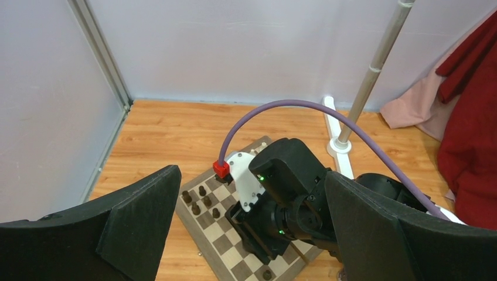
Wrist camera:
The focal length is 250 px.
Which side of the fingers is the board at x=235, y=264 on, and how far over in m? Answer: Left 0.033 meters.
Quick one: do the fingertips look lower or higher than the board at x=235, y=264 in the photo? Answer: Higher.
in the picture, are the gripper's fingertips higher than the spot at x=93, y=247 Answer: Yes.
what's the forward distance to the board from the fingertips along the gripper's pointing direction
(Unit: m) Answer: About 0.044 meters.
